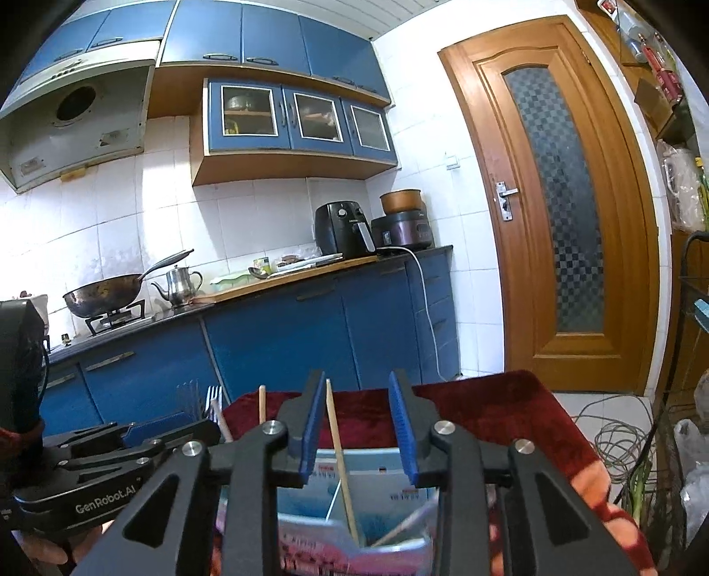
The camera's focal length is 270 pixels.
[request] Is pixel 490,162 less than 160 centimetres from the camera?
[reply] Yes
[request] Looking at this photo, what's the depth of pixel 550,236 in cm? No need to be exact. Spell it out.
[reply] Ninety-four centimetres
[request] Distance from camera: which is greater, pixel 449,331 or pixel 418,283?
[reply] Pixel 449,331
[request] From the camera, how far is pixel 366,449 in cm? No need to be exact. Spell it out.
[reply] Thirty-one centimetres
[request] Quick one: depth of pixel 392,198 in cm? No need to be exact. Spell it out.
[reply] One hundred thirty-two centimetres
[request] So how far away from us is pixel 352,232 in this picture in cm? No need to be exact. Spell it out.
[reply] One hundred eighteen centimetres
